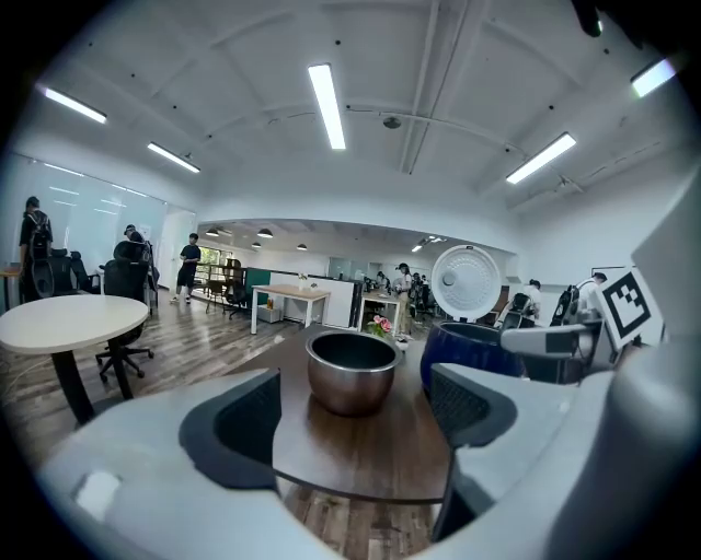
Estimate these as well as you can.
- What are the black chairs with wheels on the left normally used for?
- Sitting on, usually at a desk.
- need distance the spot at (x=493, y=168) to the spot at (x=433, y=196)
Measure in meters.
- roughly 1.30 m
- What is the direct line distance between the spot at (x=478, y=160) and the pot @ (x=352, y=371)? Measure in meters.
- roughly 3.66 m
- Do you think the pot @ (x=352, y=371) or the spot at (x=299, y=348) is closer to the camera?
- the pot @ (x=352, y=371)
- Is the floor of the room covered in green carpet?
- No, it looks like wood.
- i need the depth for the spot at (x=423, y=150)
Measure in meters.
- roughly 2.25 m
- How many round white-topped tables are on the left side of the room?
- There is one round white-topped table on the left.
